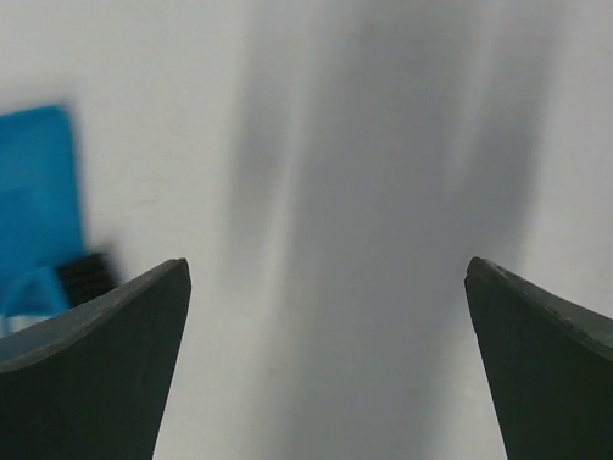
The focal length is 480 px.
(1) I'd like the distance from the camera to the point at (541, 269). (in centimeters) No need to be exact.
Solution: 21cm
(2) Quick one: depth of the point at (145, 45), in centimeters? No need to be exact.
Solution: 28cm
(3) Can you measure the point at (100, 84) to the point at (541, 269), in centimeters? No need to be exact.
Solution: 26cm
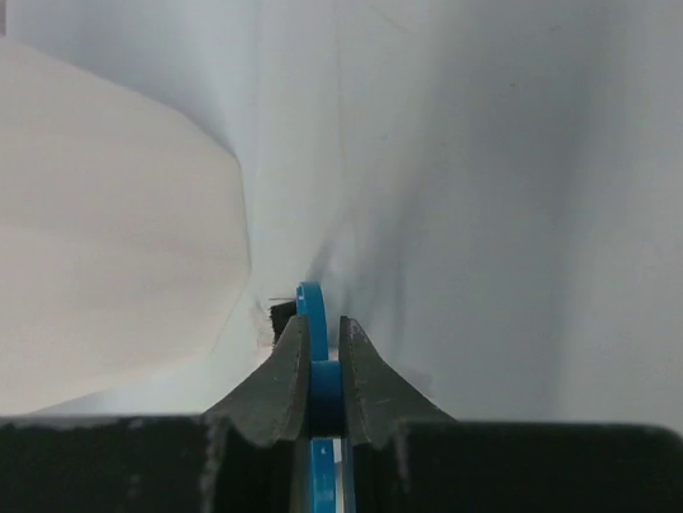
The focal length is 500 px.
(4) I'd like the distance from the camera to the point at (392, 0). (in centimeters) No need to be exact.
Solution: 22cm
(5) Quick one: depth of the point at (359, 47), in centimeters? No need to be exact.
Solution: 23cm
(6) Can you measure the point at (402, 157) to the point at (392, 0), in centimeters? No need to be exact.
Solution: 7cm
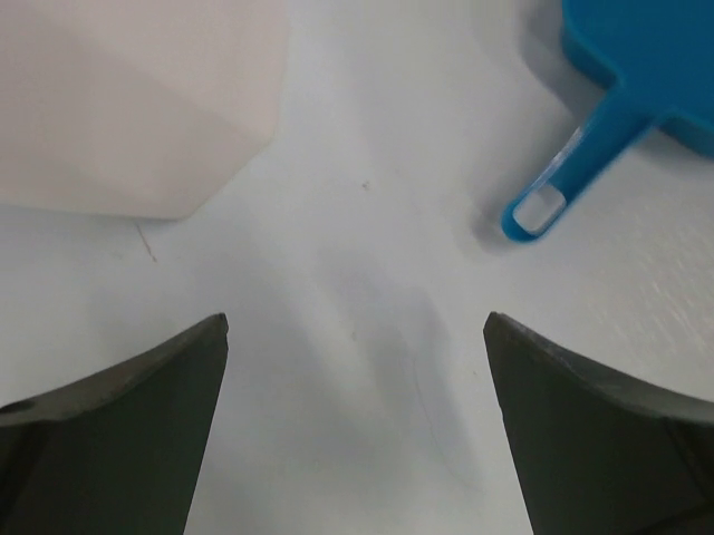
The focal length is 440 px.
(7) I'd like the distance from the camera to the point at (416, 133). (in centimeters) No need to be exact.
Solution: 20cm
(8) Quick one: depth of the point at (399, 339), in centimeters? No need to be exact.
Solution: 20cm
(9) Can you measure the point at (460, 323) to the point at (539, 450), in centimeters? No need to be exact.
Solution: 9cm
